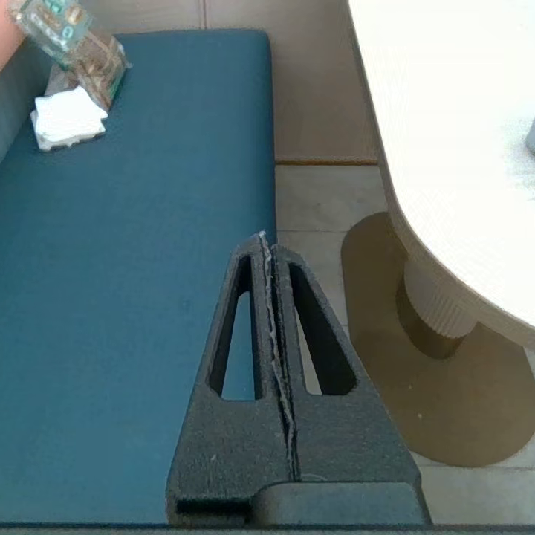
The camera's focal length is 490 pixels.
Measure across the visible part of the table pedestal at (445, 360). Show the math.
Physical span: about 71.7 cm
Endpoints: (368, 216), (498, 460)
Span in the image = sqrt((498 - 368)^2 + (460 - 216)^2) = 276 px
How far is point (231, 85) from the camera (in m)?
1.12
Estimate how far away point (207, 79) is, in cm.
113.9
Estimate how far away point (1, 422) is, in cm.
59.9
